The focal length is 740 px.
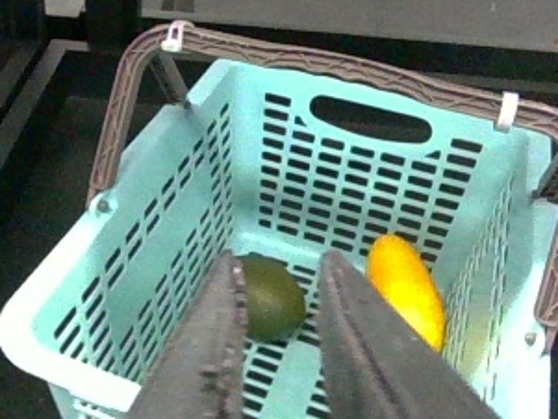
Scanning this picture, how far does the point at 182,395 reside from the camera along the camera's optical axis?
7.5 cm

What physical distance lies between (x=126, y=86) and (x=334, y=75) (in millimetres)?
132

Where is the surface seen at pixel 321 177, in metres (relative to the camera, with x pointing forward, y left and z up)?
(0.702, -0.039, 0.031)

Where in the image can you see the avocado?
[271, 299]

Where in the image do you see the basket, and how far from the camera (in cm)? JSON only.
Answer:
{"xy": [369, 160], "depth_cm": 67.9}

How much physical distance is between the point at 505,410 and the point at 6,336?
26.9cm

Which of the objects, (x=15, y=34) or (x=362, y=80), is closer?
(x=362, y=80)

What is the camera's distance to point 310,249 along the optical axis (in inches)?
29.51

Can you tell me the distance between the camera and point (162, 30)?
45.3cm

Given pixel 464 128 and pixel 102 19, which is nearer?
pixel 464 128

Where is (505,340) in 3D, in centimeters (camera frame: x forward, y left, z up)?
(46.3, -13.2, -7.6)

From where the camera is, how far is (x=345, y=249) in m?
0.741

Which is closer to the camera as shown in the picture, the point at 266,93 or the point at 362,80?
the point at 362,80

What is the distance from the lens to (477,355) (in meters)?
0.522

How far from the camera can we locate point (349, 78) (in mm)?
433

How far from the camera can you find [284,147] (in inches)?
27.44

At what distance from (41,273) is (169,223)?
0.513 feet

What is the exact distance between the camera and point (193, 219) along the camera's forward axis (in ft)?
2.067

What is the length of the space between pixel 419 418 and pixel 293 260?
66.7 cm
